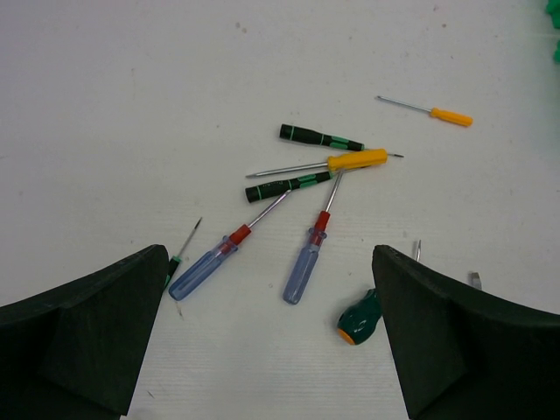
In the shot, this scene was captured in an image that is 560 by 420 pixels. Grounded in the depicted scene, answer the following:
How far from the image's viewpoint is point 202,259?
0.344 metres

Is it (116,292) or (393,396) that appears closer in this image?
(116,292)

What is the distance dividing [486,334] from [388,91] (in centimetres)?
39.8

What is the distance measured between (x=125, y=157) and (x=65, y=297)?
0.320m

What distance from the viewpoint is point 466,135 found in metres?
0.410

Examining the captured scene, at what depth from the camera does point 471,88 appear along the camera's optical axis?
16.67 inches

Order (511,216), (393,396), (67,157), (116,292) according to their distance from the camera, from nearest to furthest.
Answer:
(116,292)
(393,396)
(67,157)
(511,216)

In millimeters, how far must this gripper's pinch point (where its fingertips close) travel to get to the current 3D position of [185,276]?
216

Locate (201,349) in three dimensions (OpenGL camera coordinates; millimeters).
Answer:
(-81, -135, -341)

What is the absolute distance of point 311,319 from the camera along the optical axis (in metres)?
0.354

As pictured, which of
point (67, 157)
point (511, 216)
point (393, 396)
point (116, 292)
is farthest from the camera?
point (511, 216)

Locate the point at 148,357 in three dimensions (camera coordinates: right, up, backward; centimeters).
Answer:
(-13.3, -14.2, -33.6)

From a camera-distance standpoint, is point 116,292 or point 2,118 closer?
point 116,292

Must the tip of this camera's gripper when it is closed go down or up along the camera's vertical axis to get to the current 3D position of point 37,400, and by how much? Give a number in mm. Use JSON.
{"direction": "down", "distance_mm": 24}

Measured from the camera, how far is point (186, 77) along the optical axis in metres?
0.398

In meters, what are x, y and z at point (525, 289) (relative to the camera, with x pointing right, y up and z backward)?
(0.272, -0.083, -0.378)

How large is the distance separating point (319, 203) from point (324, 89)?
14.0 centimetres

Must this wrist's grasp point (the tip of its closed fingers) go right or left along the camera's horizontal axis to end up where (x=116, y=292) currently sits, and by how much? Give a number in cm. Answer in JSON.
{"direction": "left", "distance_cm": 4.5}

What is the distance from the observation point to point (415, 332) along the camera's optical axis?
0.104 m

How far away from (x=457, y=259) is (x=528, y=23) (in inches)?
13.37

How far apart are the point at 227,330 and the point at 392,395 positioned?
0.182 metres

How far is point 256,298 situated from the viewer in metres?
0.355

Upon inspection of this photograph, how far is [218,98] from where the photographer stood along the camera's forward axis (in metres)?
0.396

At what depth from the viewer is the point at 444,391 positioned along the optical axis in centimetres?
8.5

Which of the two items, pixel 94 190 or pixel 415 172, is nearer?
pixel 94 190

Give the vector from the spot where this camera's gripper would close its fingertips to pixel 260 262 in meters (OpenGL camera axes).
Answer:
(-0.017, -0.034, -0.213)

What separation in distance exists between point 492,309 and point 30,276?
406 millimetres
